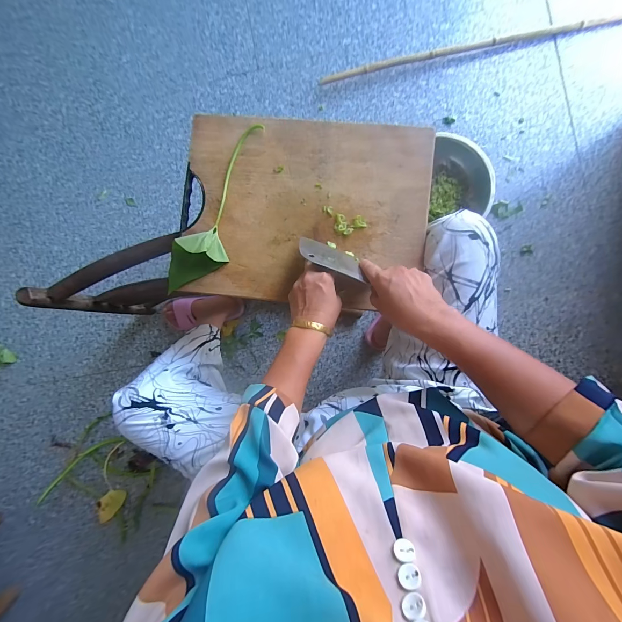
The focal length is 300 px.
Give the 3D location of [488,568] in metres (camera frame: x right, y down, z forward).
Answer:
(0.095, 0.137, 0.162)

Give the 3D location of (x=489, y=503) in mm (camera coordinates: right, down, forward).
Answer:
(104, 113, 178)

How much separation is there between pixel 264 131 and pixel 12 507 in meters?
1.298

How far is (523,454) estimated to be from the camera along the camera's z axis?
1.123ft

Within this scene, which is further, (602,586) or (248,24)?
(248,24)

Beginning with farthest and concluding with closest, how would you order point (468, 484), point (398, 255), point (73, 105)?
1. point (73, 105)
2. point (398, 255)
3. point (468, 484)

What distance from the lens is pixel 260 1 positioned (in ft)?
2.992

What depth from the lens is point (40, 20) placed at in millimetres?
1002

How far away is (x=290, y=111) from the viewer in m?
0.893

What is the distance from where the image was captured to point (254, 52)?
0.910m

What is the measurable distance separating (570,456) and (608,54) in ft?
3.716

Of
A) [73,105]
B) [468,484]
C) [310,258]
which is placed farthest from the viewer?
[73,105]

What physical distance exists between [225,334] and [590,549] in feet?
2.700

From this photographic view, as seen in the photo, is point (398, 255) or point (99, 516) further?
point (99, 516)

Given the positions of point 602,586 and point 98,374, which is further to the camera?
point 98,374

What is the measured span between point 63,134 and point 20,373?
2.558ft

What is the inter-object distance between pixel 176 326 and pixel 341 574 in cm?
81.5

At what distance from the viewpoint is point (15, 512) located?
926 mm

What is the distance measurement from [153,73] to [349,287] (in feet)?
3.318

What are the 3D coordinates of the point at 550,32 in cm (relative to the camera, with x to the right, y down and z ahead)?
(64.6, -75.2, 81.7)

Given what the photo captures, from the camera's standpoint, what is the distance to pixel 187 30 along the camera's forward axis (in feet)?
3.050

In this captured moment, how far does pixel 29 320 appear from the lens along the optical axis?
3.130ft

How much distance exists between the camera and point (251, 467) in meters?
0.286
